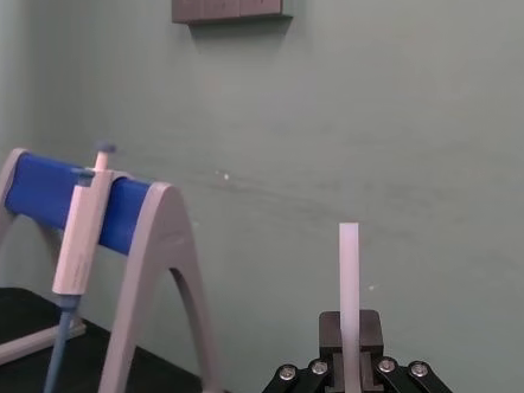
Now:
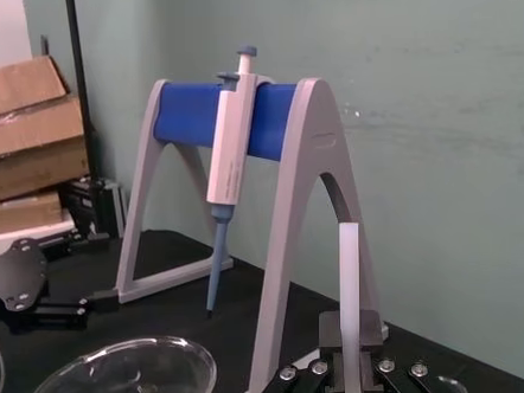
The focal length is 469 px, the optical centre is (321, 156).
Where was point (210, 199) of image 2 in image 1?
[56, 289]
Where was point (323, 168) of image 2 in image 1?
[170, 264]
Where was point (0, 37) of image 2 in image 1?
out of view
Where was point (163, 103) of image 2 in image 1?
[18, 174]
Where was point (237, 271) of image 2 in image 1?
[88, 339]
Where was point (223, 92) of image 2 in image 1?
[77, 188]
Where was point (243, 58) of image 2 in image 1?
[100, 155]
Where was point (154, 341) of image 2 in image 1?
out of view
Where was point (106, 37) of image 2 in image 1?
out of view
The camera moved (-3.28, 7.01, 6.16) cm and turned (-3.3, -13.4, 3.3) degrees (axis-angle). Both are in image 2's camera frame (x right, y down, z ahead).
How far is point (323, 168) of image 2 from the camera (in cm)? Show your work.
Same point in image 1: (170, 264)
Lens distortion: small
Corrected for the turn = (170, 264) rotated by (3.3, 13.4, -3.3) degrees = (291, 237)
Disparity in y = 237 - 168 = 69 px
Pixels from centre = 237 - 156 = 81 px
Depth = (focal length · move down - pixels from centre · move ahead) / disparity = (469 · 7.01 - 81 · 6.16) / 69 = (3287.69 - 498.96) / 69 = 2788.73 / 69 = 40.4 cm
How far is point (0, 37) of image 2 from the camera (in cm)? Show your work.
Same point in image 1: out of view, so can't triangulate
Depth ≈ 218.8 cm
